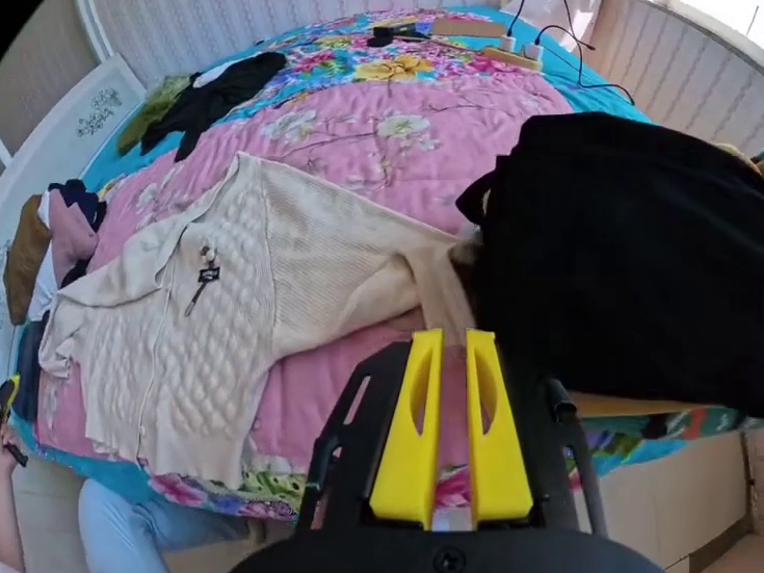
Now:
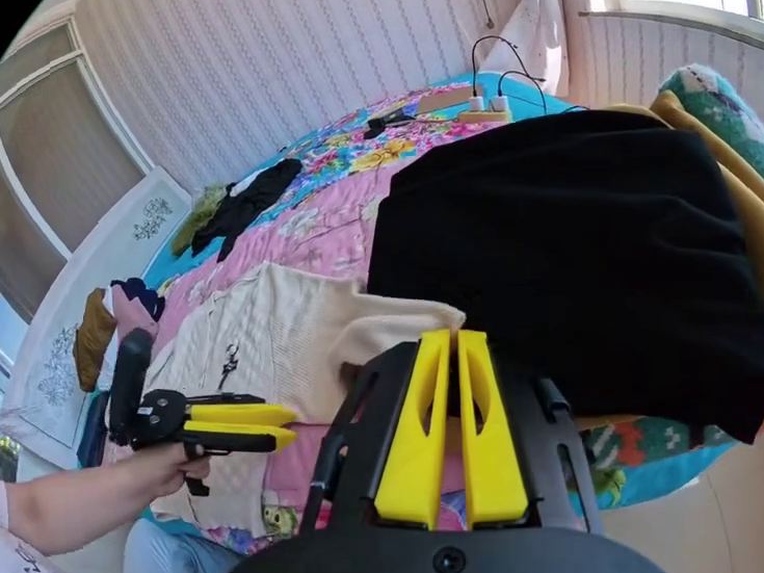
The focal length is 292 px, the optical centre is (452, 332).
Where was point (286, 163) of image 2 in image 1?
[267, 57]
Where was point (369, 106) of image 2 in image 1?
[370, 13]
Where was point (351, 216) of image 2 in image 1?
[363, 129]
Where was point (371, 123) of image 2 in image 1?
[376, 30]
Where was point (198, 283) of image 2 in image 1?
[149, 185]
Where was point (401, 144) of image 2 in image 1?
[416, 61]
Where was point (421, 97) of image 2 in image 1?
[434, 17]
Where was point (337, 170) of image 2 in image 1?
[335, 72]
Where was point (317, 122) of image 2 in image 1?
[306, 18]
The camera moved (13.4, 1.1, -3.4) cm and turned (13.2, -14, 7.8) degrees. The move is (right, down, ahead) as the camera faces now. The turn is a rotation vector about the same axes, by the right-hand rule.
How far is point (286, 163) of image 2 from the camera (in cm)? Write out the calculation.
Same point in image 1: (267, 57)
Lens distortion: too large to triangulate
Depth ≈ 95.3 cm
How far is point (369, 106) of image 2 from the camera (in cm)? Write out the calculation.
Same point in image 1: (370, 13)
Lens distortion: too large to triangulate
Depth ≈ 130.1 cm
